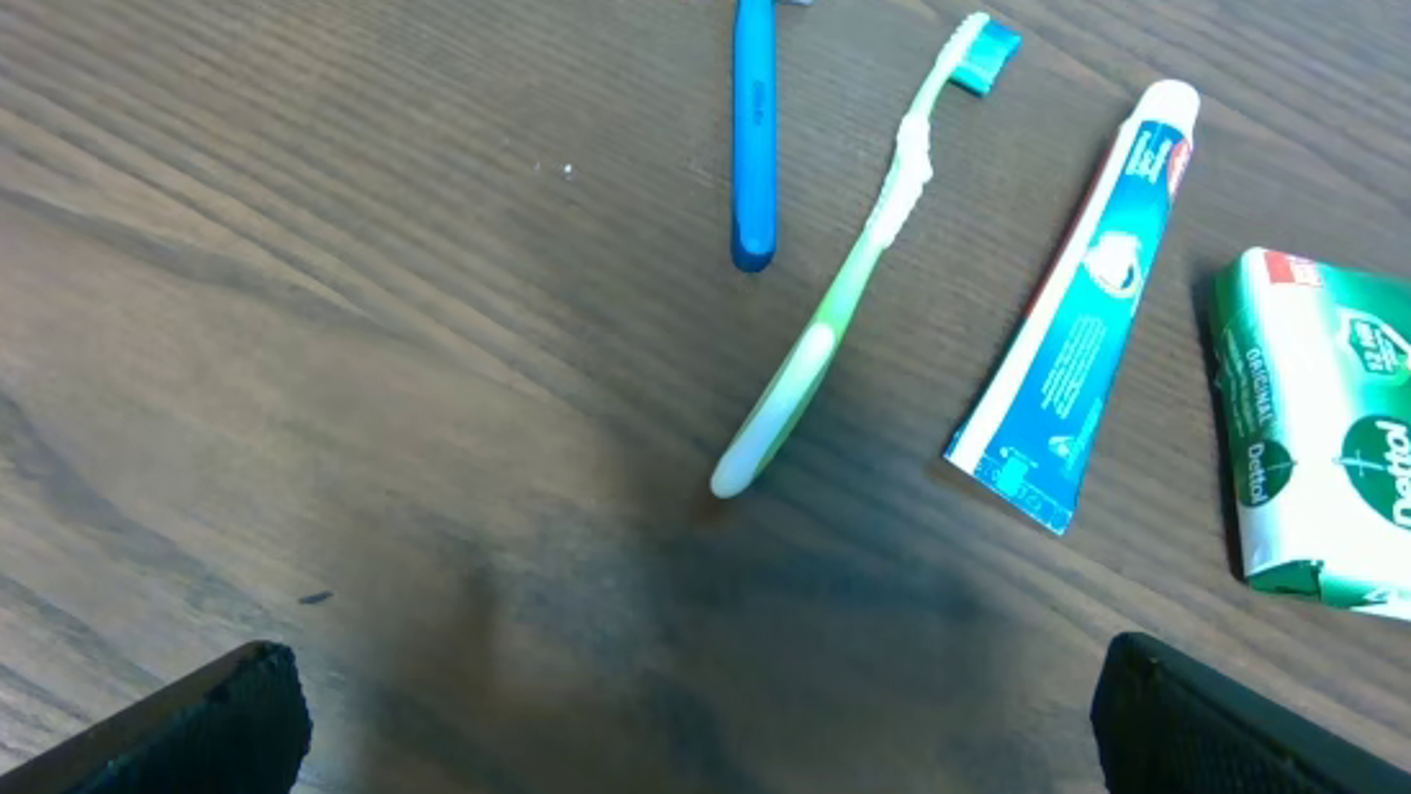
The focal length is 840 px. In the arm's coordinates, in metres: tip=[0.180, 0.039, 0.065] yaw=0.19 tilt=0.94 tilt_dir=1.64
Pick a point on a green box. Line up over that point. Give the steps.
Green box: at (1360, 445)
Where the gripper would land: (610, 735)
Offset right in the image ≈ 0.163 m
Offset up in the image ≈ 0.060 m
Image right, in the arm's axes = (cos(yaw), sin(yaw)) = (cos(0.19), sin(0.19)) = (0.982, 0.189)
Image up, in the arm's axes = (-sin(yaw), cos(yaw)) = (-0.189, 0.982)
Move = offset right * image right + offset up * image up = 0.163 * (0.982, 0.189) + 0.060 * (-0.189, 0.982) = (0.149, 0.090) m
New position = tip + move = (0.180, 0.039) + (0.149, 0.090) = (0.329, 0.129) m
Distance to move = sqrt(0.149^2 + 0.090^2) = 0.174 m
Already lined up (within 0.02 m)? 0.174 >= 0.02, so no
